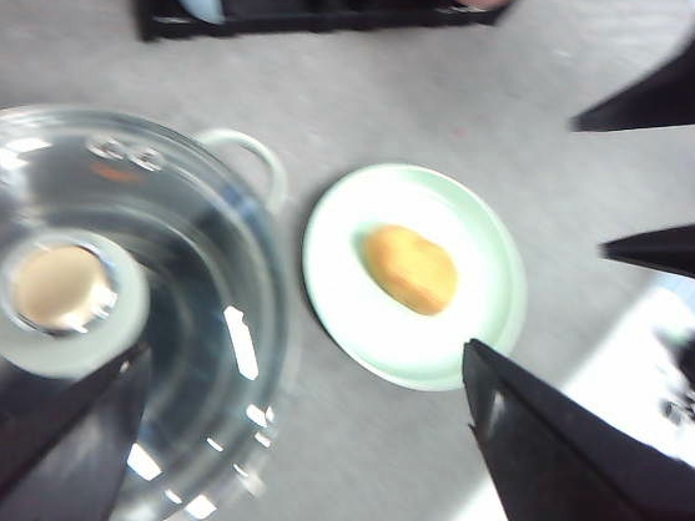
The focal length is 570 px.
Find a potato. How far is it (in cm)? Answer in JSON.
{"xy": [413, 268], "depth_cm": 47.6}
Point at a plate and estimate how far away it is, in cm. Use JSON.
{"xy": [407, 347], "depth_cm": 49.6}
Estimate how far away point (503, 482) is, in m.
0.106
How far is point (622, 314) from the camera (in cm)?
57.0
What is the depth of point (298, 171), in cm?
52.9
